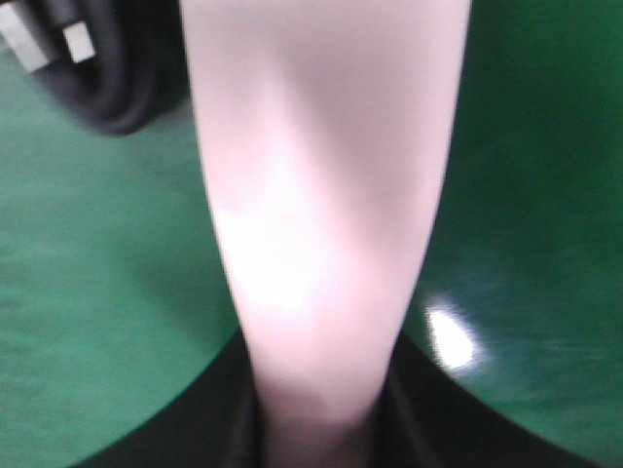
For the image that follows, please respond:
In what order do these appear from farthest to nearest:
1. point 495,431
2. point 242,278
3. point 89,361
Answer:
point 89,361
point 242,278
point 495,431

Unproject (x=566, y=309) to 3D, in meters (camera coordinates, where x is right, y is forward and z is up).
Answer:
(0.088, 0.168, -0.032)

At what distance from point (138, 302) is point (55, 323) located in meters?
0.030

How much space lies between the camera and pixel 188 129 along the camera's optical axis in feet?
0.442

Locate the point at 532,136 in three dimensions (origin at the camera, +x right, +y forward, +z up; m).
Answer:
(0.063, 0.138, 0.023)

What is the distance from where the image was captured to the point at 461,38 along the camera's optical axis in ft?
0.301

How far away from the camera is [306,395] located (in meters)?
0.089

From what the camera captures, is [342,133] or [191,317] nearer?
[342,133]

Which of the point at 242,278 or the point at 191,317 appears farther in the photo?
the point at 191,317

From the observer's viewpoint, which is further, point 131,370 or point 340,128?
point 131,370

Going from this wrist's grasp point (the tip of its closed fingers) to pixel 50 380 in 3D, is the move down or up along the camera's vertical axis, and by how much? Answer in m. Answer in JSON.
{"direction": "down", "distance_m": 0.029}

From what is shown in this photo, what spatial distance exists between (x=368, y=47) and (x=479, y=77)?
0.237ft

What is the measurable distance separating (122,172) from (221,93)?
0.253ft

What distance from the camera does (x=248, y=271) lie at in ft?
0.280

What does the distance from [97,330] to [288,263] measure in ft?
0.375

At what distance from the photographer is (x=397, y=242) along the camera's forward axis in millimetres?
85

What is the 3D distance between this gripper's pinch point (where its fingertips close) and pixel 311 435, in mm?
31

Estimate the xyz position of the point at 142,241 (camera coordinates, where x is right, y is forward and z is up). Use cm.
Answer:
(-5.3, 15.1, -0.7)

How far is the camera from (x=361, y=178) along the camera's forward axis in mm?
78

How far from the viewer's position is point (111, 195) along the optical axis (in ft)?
0.472

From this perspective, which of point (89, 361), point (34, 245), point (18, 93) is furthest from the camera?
point (89, 361)

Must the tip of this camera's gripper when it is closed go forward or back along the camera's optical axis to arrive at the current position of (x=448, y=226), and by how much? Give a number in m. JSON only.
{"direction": "forward", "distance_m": 0.031}

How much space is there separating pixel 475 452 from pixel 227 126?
0.190 ft

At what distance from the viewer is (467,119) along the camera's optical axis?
13.5 cm

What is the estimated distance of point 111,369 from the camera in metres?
0.176

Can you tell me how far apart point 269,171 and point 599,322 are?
0.150m

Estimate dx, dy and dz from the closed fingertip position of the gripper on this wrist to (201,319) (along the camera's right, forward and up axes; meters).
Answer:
(-0.038, 0.046, -0.005)
